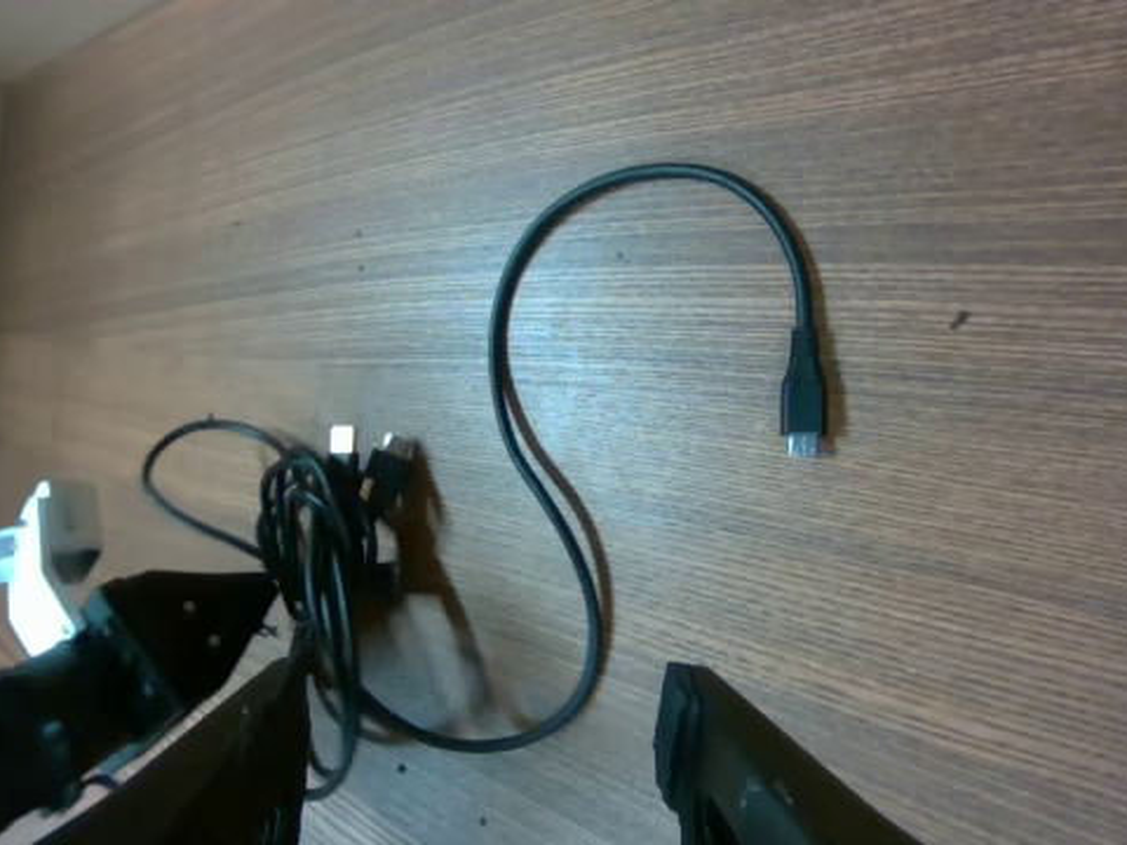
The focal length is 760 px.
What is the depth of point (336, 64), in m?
0.460
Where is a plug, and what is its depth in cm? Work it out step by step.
Position in the image: (801, 397)
Endpoints: (802, 327), (802, 456)
Apparent size = 456 - 327 = 129 px
Real size: about 4.5 cm
Depth = focal length * real size / apparent size = 760 * 4.5 / 129 = 26.5 cm
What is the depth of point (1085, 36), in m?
0.227
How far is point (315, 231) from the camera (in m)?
0.457
